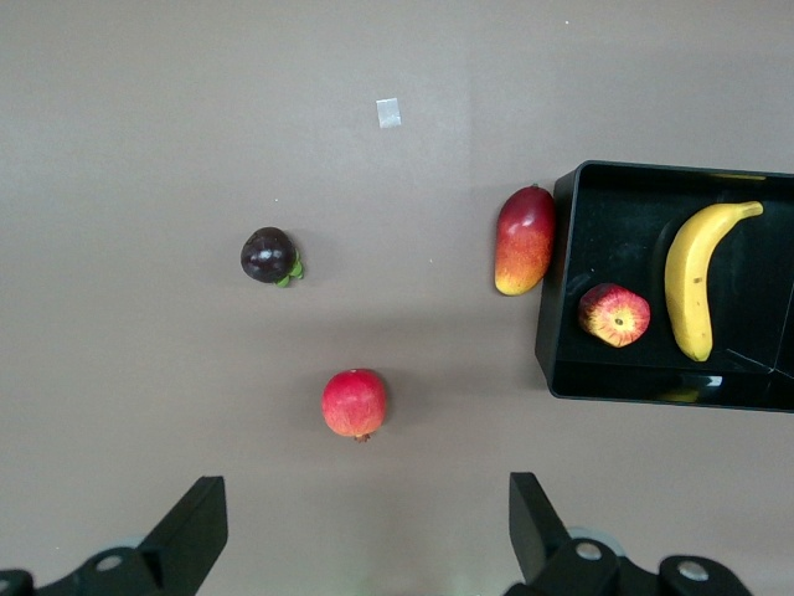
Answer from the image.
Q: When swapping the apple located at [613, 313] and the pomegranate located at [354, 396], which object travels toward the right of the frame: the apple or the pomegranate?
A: the pomegranate
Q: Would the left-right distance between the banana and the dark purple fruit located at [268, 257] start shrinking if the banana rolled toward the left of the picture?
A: yes
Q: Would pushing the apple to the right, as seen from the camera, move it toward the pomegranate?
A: no
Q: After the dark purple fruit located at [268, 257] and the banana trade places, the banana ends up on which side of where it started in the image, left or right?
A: left
